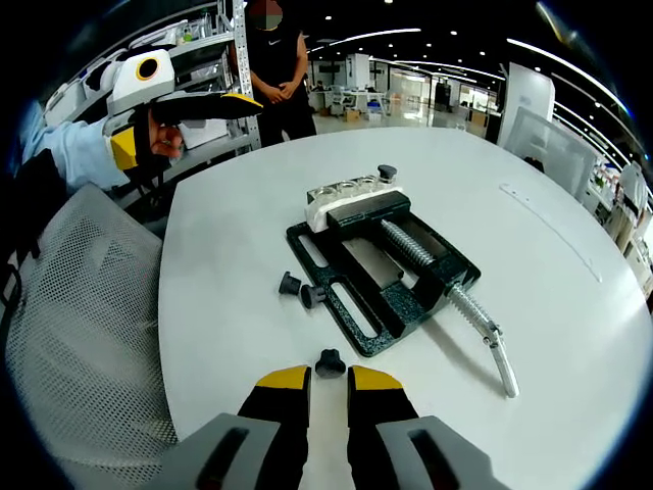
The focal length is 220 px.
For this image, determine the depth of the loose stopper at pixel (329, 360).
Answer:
Roughly 11.9 centimeters.
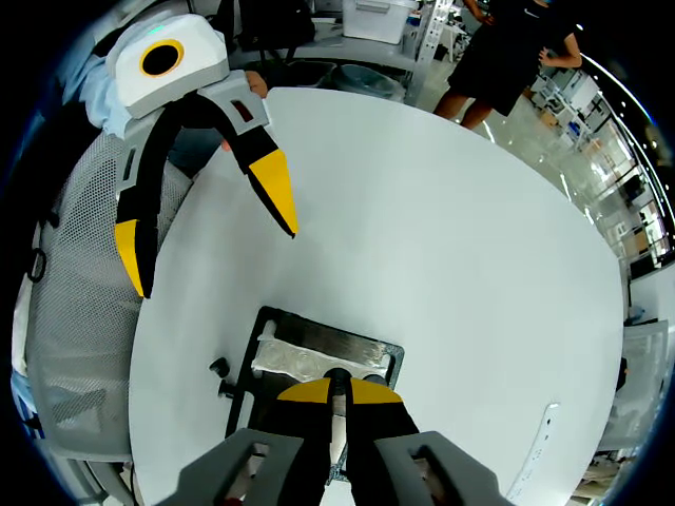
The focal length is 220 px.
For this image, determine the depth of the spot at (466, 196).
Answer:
Roughly 25.2 centimeters.
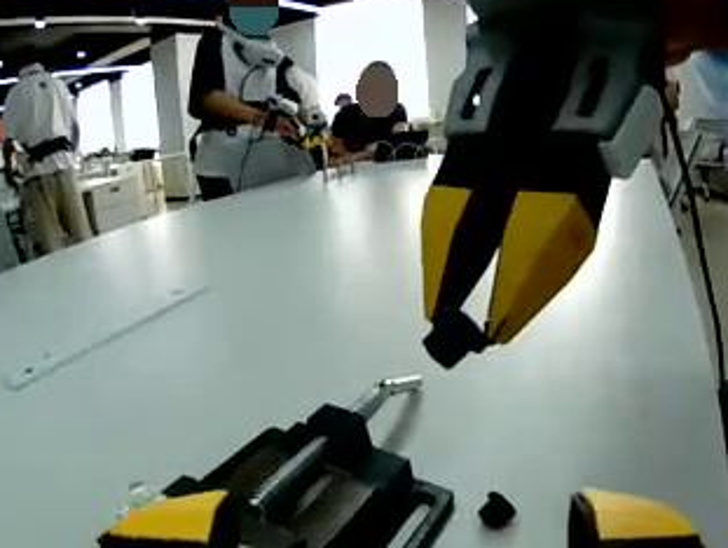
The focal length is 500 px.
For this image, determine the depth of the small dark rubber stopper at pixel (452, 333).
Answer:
Roughly 14.8 centimeters.
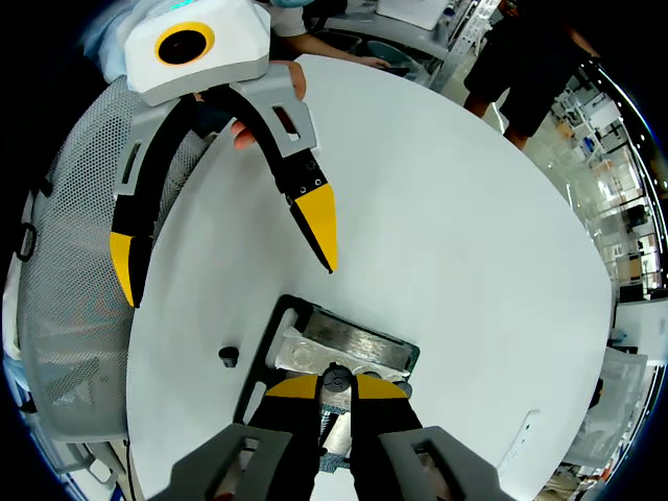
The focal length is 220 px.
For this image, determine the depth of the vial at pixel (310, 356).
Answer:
Roughly 13.6 centimeters.
